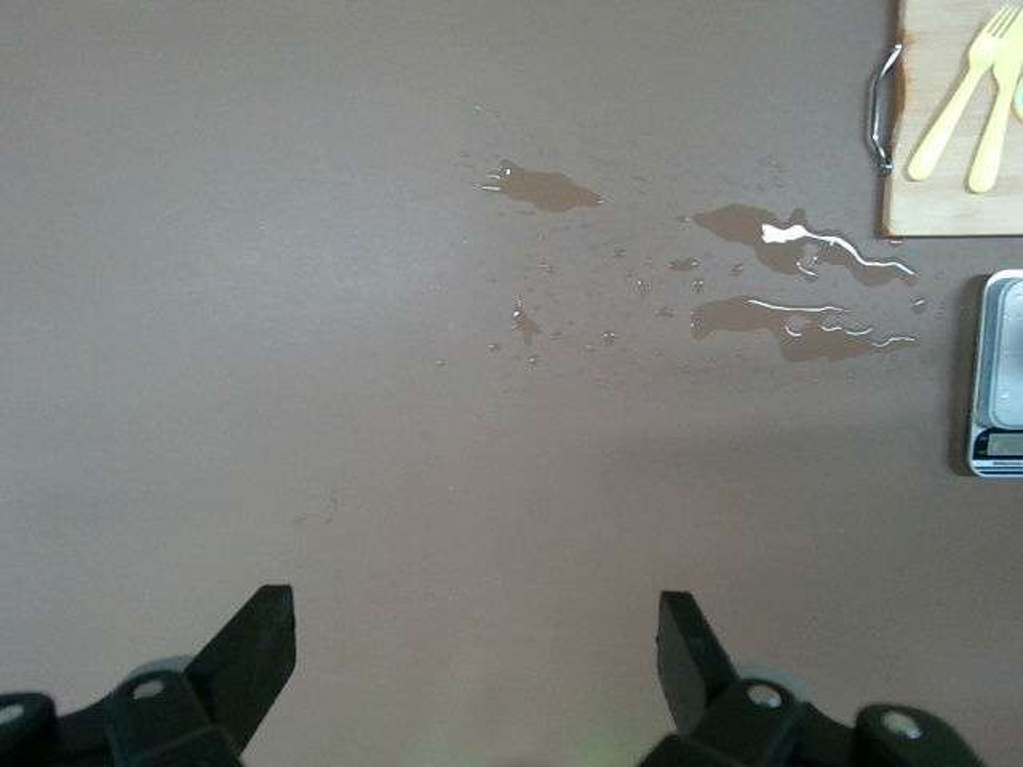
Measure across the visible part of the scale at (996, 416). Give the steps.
True span: about 19.8 cm
Edge pixels: (995, 275), (995, 476)
Span in pixels = 476 - 275 = 201 px
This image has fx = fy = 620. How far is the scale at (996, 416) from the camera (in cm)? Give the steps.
Distance from the camera = focal length * true span / span in pixels = 620 * 19.8 / 201 = 61.1 cm
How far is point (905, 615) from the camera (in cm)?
65.9
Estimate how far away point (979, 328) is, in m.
0.59
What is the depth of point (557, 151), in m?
0.60
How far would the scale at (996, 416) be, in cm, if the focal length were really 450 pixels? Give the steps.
Distance from the camera = focal length * true span / span in pixels = 450 * 19.8 / 201 = 44.3 cm
